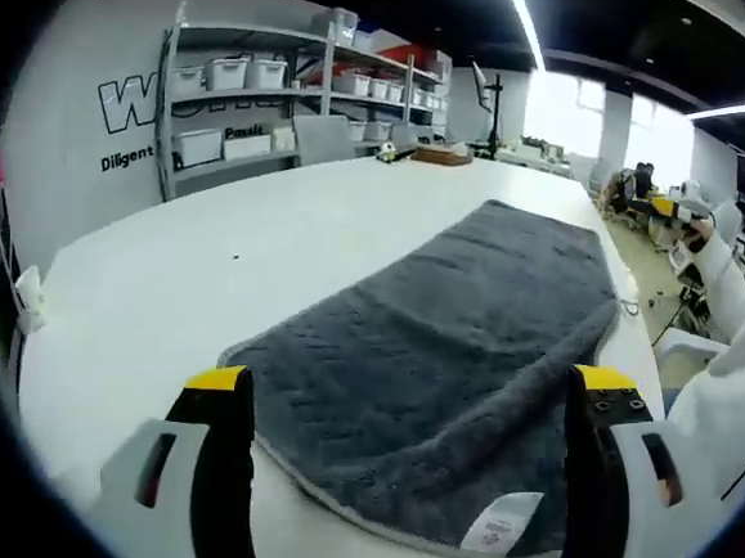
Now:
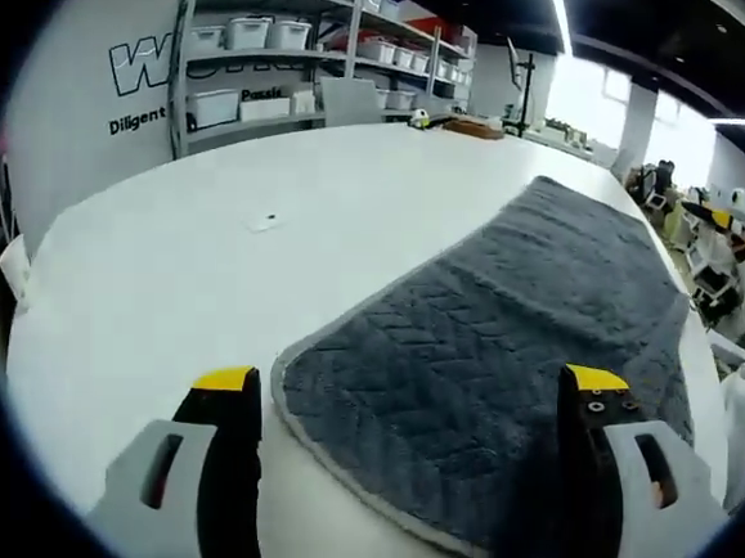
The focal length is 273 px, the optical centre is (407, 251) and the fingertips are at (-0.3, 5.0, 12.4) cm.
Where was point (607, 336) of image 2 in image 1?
[496, 346]
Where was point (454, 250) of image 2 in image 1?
[371, 277]
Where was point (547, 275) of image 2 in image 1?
[451, 294]
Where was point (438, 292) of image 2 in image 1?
[342, 312]
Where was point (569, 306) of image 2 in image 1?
[465, 321]
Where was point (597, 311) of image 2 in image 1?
[495, 324]
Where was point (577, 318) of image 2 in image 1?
[465, 330]
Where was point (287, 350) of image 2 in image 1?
[221, 356]
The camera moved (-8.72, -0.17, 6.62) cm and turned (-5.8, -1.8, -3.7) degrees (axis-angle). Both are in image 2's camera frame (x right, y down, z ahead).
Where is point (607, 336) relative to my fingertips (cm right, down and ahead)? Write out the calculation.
Same point in image 1: (496, 346)
Lens distortion: too large to triangulate
Estimated depth ≈ 18.5 cm
Right of the camera ≈ 17.9 cm
Down from the camera ≈ 7.5 cm
Offset = (right, down, depth) − fingertips = (17.9, 7.5, 18.5) − (-0.3, 5.0, 12.4) = (18.2, 2.5, 6.1) cm
If I closed now, would that point be between the fingertips? no
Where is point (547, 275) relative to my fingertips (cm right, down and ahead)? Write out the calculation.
Same point in image 1: (451, 294)
Lens distortion: too large to triangulate
Estimated depth ≈ 25.5 cm
Right of the camera ≈ 14.5 cm
Down from the camera ≈ 2.5 cm
Offset = (right, down, depth) − fingertips = (14.5, 2.5, 25.5) − (-0.3, 5.0, 12.4) = (14.8, -2.5, 13.1) cm
If I closed now, would that point be between the fingertips? no
